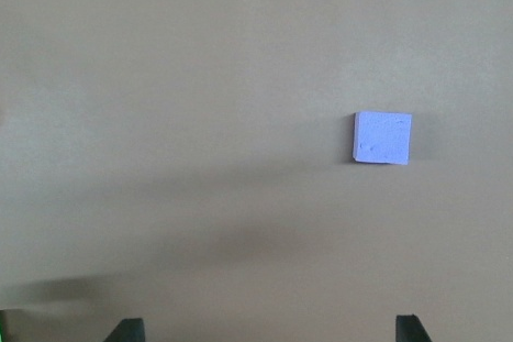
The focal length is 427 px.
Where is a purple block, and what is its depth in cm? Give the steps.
Location: (382, 137)
Edge pixels: (353, 136), (409, 139)
Size in pixels = sqrt((409 - 353)^2 + (139 - 136)^2) = 56 px
Real size ≈ 6.4 cm
Distance = focal length * real size / size in pixels = 427 * 6.4 / 56 = 48.8 cm
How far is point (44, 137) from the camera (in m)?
0.57
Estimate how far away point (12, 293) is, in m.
0.60
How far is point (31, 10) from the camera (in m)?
0.56
